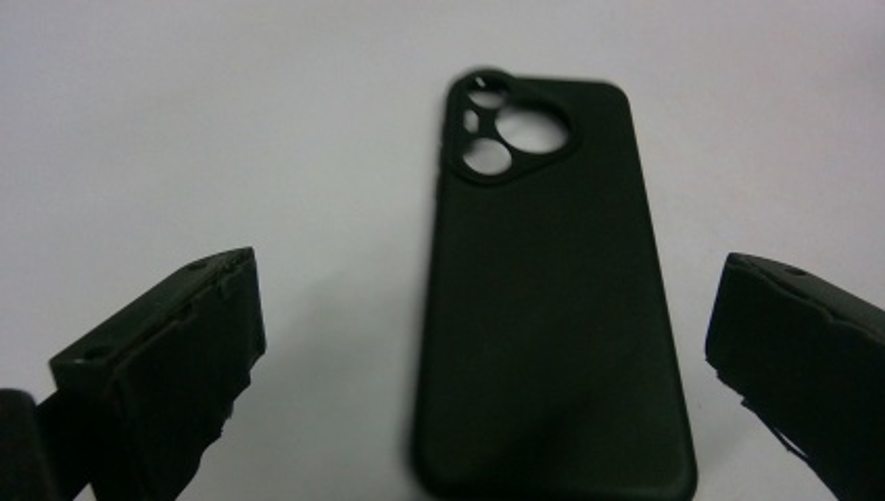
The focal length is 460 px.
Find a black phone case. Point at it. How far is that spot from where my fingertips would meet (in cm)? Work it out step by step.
Where the fingertips would meet: at (481, 281), depth ≈ 11.4 cm
Black phone case: at (552, 418), depth ≈ 12.6 cm
Ahead = object depth − fingertip depth = 12.6 − 11.4 = 1.2 cm
Right of the fingertips ≈ 2.1 cm
Down from the fingertips ≈ 3.9 cm
Total distance = √(ahead² + right² + down²) = √(1.2² + 2.1² + 3.9²) = 4.6 cm
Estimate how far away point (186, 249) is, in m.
0.17
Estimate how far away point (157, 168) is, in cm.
18.4
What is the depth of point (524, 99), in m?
0.19
